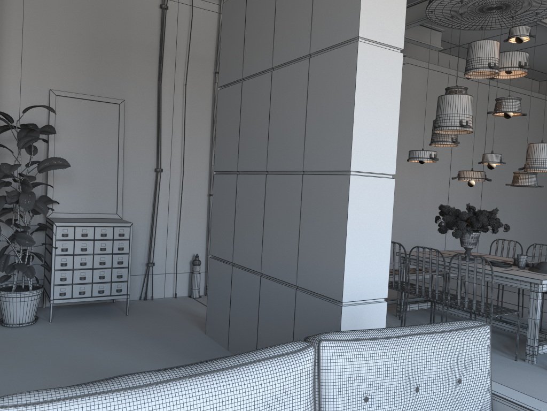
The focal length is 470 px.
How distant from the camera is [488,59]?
4843 mm

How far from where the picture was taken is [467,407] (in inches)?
80.2

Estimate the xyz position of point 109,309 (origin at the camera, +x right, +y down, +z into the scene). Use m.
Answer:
(-1.89, 1.19, 5.45)

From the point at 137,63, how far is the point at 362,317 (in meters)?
4.29

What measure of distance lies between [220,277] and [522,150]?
8.28m

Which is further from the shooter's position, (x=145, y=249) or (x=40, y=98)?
(x=145, y=249)

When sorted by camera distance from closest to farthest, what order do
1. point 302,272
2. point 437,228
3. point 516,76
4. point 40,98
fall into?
point 302,272
point 40,98
point 516,76
point 437,228

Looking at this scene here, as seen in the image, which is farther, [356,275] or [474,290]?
[474,290]

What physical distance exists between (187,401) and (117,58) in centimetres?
511

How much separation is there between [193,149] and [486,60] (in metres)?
3.58

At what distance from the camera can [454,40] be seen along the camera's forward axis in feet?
28.1

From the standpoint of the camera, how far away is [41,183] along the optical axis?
4.81 meters

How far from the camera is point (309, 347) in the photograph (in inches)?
65.2

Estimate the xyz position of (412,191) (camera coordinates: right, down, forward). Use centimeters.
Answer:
(246, -25, 839)

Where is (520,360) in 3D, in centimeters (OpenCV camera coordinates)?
(233, 146, 447)

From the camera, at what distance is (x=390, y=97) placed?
307cm

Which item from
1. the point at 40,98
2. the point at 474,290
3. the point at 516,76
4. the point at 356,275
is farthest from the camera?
the point at 516,76

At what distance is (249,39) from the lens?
162 inches

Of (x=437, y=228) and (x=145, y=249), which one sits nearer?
(x=145, y=249)

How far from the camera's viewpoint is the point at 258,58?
396 centimetres

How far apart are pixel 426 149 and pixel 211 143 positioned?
4.19 meters

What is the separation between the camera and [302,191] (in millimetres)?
3355

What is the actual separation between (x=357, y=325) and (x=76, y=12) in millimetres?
4691
